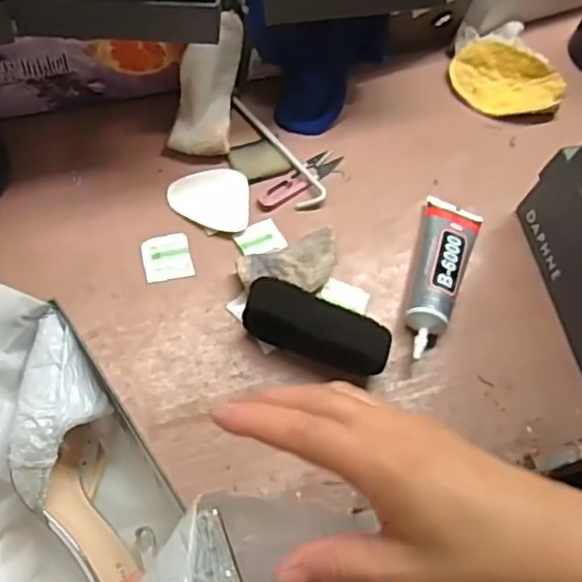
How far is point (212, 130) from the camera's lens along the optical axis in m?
0.651

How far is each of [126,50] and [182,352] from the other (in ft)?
0.962

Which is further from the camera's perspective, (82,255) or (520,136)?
(520,136)

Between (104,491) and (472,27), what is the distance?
2.016 feet

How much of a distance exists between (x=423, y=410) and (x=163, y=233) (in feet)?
0.957

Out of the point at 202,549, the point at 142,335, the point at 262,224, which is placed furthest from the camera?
the point at 262,224

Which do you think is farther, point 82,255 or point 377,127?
point 377,127

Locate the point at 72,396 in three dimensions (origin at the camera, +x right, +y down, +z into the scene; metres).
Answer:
(-0.158, 0.077, 0.449)

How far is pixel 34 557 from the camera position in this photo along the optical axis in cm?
46.7

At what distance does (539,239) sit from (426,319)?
0.149m

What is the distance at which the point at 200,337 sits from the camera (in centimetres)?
58.0

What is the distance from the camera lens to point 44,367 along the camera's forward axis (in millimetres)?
459

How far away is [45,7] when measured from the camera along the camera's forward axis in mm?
503

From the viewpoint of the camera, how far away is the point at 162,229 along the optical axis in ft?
2.036

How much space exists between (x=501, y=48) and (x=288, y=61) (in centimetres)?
23.6

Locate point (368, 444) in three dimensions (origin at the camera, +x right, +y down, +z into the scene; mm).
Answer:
(30, 62, 262)

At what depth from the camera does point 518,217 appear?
679 millimetres

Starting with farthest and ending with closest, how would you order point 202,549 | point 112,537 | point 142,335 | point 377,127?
1. point 377,127
2. point 142,335
3. point 112,537
4. point 202,549

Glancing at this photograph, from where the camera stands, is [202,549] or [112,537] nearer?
[202,549]

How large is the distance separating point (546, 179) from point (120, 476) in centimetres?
45.7

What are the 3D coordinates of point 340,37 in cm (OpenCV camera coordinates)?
(4.3, -23.6, 63.0)

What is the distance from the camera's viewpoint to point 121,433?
0.498m

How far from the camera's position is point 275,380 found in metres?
0.572
